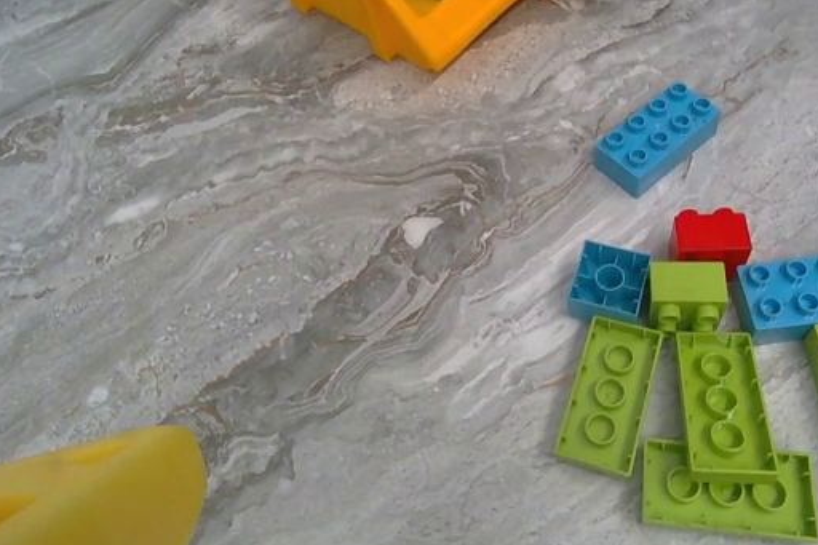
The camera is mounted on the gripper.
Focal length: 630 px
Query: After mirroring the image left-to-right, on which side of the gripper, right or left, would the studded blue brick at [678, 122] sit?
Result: left
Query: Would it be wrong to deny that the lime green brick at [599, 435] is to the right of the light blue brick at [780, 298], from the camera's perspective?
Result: no
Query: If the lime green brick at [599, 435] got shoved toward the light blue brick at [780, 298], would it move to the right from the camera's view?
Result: yes
